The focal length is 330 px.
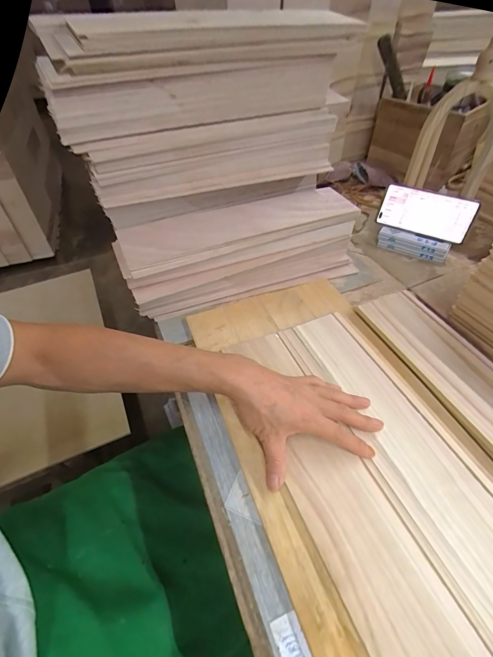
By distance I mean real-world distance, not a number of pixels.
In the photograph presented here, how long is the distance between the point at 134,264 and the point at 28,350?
173 mm

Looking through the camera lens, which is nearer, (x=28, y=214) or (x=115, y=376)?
(x=115, y=376)

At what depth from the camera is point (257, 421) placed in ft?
1.11

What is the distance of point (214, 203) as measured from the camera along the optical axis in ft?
1.82

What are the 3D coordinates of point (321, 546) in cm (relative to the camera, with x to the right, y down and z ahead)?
(6.9, 20.0, 30.1)

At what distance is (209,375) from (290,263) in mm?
299

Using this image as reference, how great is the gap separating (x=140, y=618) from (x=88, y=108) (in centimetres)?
53.4

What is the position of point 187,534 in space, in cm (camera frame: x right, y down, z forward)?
(-7.6, 26.4, 42.1)

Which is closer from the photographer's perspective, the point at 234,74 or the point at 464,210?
the point at 234,74

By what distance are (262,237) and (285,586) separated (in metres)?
0.42

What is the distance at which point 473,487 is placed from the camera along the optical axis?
0.34 m

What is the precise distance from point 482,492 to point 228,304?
0.41 metres

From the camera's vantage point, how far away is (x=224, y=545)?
1.061 ft

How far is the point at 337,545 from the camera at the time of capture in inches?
11.82

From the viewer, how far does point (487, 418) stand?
0.38 m

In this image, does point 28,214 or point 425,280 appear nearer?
point 425,280

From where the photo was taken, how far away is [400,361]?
1.459 feet

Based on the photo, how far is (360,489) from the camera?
334 mm

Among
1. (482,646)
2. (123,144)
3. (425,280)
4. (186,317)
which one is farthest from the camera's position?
(425,280)

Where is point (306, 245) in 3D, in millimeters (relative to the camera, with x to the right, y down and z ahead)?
(101, -138, 546)

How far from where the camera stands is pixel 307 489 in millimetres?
336

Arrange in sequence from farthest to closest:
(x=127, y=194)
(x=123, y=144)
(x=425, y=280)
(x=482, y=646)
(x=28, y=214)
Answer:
(x=28, y=214), (x=425, y=280), (x=127, y=194), (x=123, y=144), (x=482, y=646)

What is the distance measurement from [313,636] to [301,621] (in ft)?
0.04
